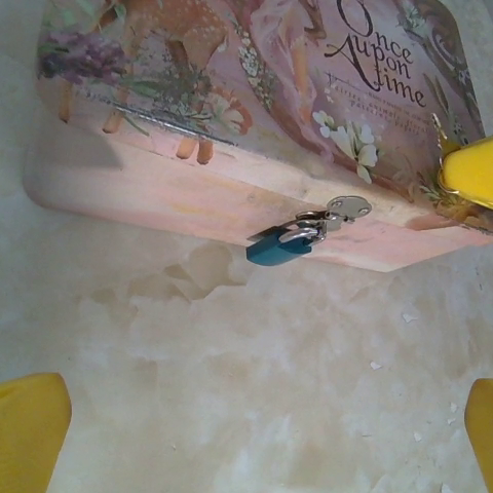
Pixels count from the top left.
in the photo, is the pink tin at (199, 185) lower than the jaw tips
No.
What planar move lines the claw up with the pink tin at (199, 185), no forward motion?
That's 2.6 cm to the left and 2.6 cm up.
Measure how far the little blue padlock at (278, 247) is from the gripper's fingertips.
The little blue padlock at (278, 247) is 10.8 cm away.
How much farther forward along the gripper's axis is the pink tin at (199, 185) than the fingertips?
That'd be 8.0 cm.
